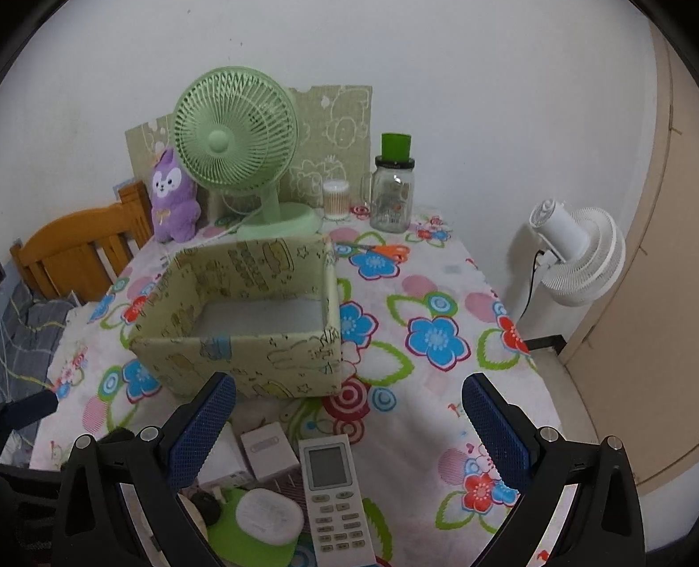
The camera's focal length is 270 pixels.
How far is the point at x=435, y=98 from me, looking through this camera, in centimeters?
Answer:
47.1 centimeters
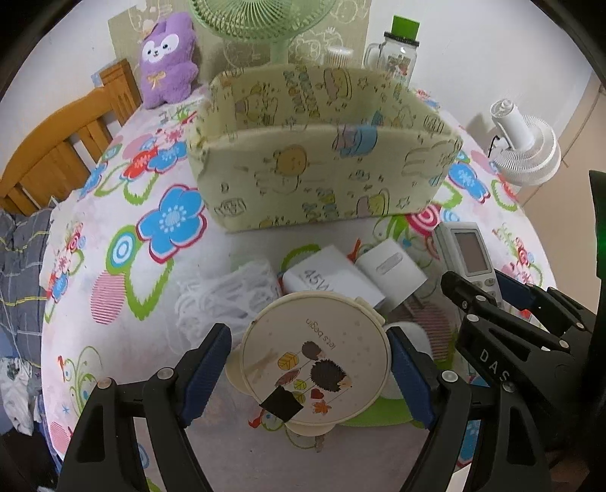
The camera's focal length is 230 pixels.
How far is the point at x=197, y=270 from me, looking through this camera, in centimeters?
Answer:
18.1 centimeters
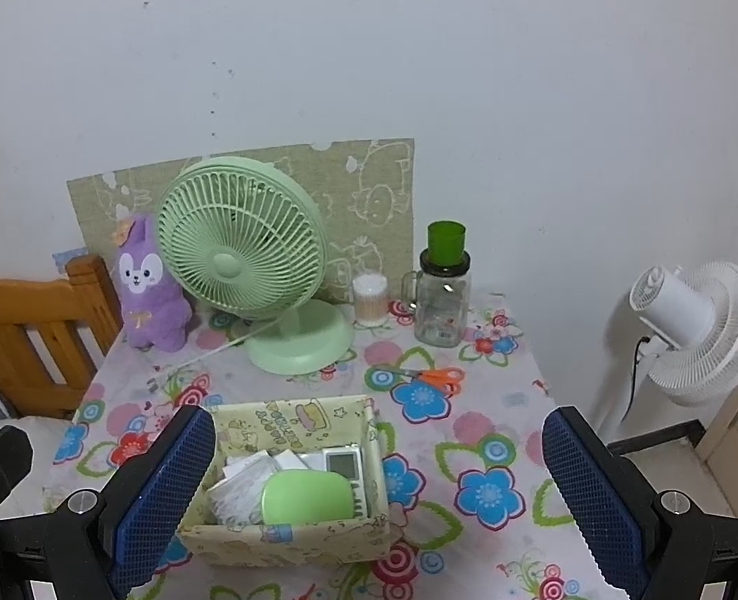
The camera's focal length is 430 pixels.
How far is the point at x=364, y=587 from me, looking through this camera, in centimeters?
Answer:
35.9 centimeters
